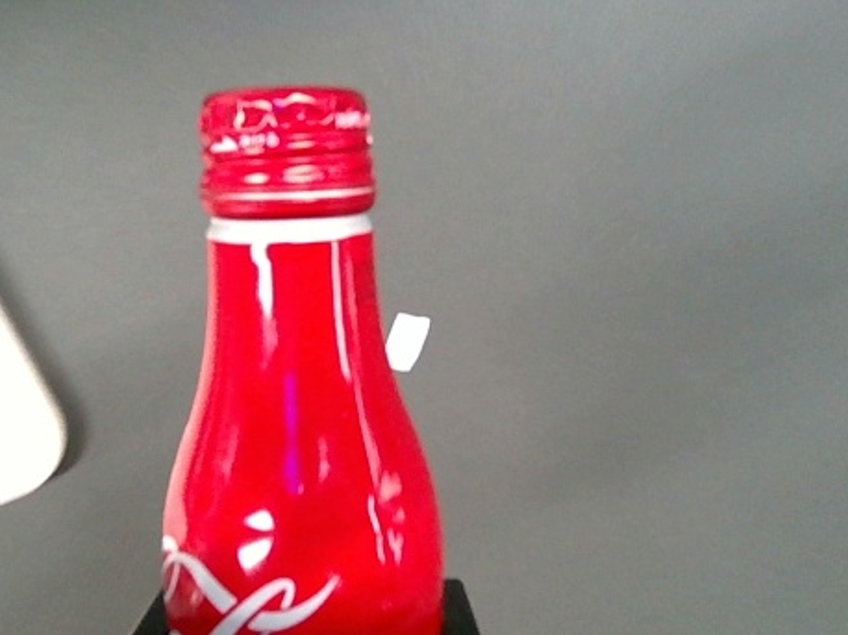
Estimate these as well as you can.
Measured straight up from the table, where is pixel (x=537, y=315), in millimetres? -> Its height is 0 millimeters.
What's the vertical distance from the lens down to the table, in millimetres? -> The camera is at 354 millimeters.
